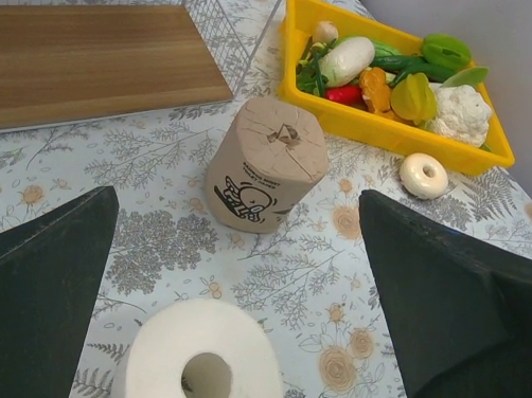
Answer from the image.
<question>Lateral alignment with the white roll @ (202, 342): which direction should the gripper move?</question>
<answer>left</answer>
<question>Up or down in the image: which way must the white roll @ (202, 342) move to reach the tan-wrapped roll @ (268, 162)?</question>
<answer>up</answer>
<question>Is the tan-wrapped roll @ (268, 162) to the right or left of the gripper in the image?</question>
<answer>right</answer>
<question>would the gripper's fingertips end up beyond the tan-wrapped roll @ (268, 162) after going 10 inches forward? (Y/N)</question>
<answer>Y</answer>
